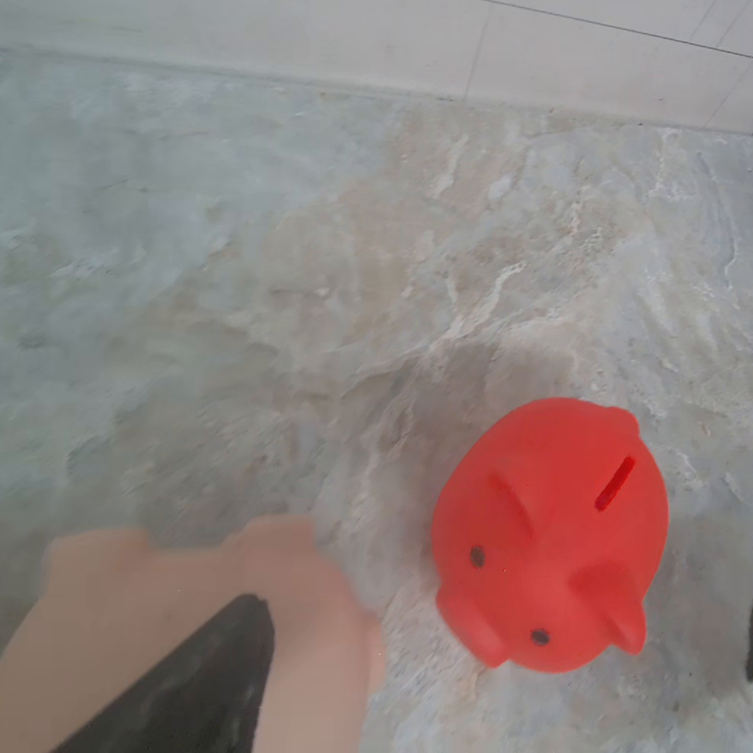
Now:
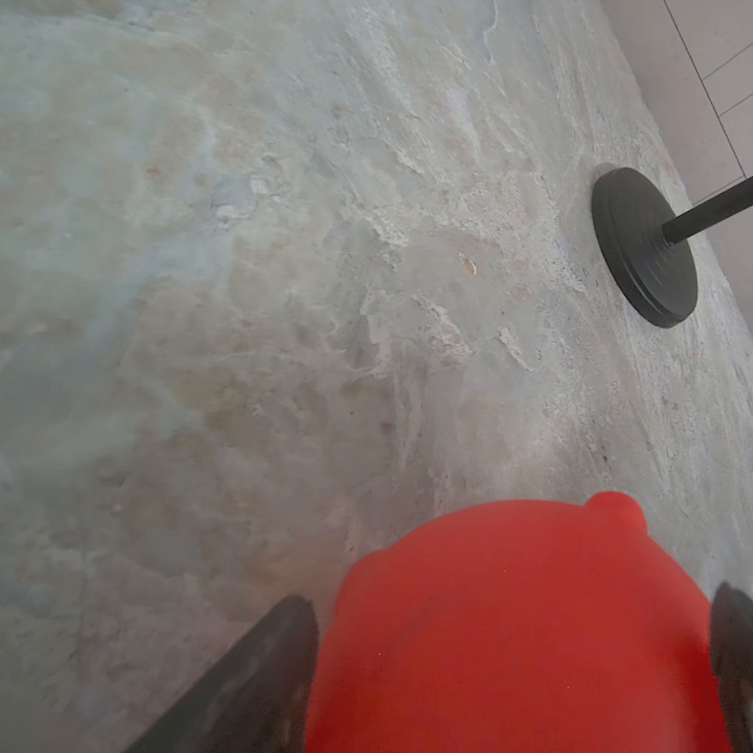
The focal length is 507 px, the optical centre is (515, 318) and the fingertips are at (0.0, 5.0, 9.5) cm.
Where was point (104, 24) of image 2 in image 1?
[541, 320]
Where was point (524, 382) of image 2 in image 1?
[740, 511]
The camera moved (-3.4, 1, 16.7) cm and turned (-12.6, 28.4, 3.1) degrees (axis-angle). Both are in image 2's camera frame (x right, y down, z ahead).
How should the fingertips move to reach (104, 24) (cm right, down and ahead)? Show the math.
In image 1: (541, 320)
Lens distortion: small, but non-square pixels can throw off triangulation
Depth by eye ≈ 14.8 cm
Right of the camera ≈ -12.0 cm
Down from the camera ≈ -8.1 cm
Offset = (right, down, depth) - fingertips = (-12.0, -8.1, 14.8) - (0.0, 5.0, 9.5) = (-12.0, -13.1, 5.3) cm
Between the fingers? no
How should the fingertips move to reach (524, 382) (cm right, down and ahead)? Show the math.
In image 1: (740, 511)
Lens distortion: small
With the camera's turn undone = (740, 511) rotated by (12.6, -28.4, -3.1) degrees = (476, 375)
Parallax in x = 476 - 524 = -48 px
Pixels from centre = 476 - 515 = -39 px
Depth = (focal length · move right - pixels from centre · move ahead) / parallax = (507 · (-3.4) - (-39) · 16.7) / (-48) = (-1723.8 - (-651.3)) / (-48) = -1072.5 / (-48) = 22.3 cm
Right of the camera ≈ 0.4 cm
Down from the camera ≈ 2.6 cm
Offset = (right, down, depth) - fingertips = (0.4, 2.6, 22.3) - (0.0, 5.0, 9.5) = (0.4, -2.4, 12.8) cm
Between the fingers? no
